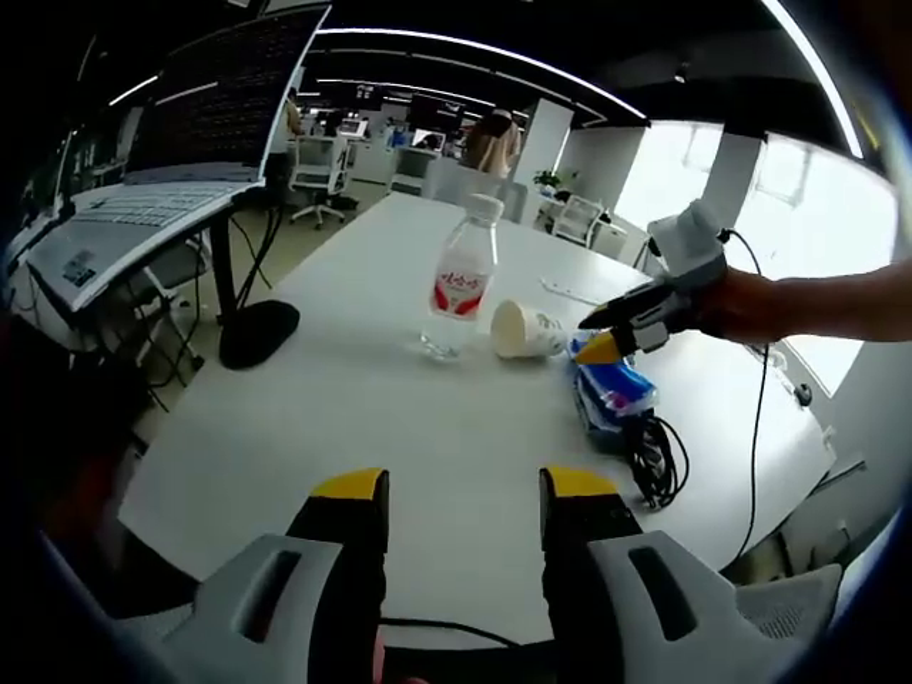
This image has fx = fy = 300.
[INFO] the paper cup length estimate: 0.09 metres.
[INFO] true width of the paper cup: 0.06 metres.
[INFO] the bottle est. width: 0.05 metres.
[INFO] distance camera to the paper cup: 0.33 metres.
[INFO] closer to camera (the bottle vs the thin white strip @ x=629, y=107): The bottle.
